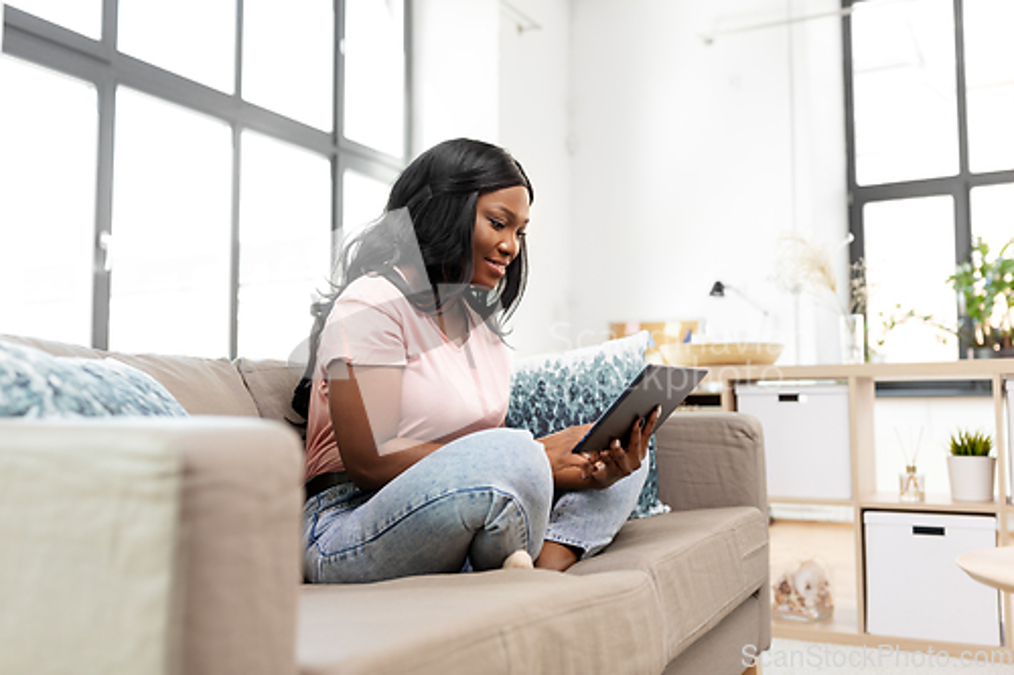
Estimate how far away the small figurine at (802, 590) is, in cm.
249.2
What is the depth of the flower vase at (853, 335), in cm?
288.5
